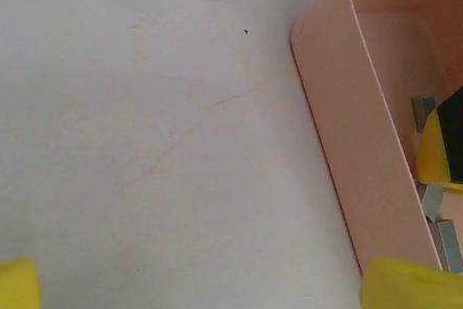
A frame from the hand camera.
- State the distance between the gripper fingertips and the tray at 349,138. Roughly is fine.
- about 11 cm
